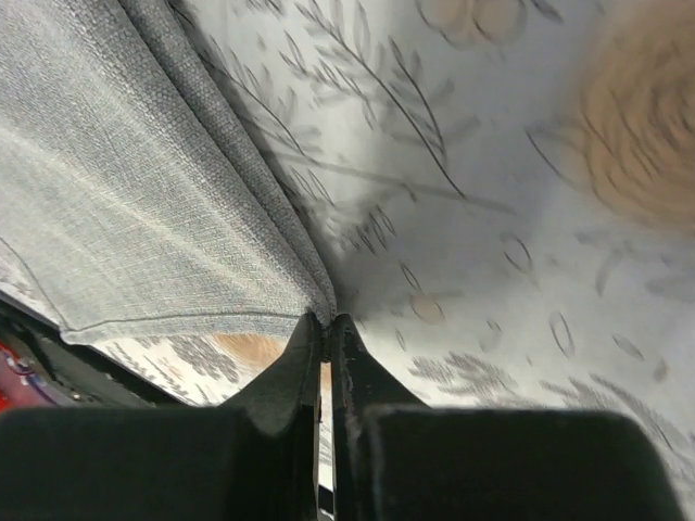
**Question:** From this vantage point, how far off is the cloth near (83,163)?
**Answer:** 6.8 inches.

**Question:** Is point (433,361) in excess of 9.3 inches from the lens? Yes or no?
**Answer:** No.

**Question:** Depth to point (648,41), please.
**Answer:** 2.9 inches.

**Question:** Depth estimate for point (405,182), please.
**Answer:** 4.4 inches.

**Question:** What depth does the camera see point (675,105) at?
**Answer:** 3.0 inches.

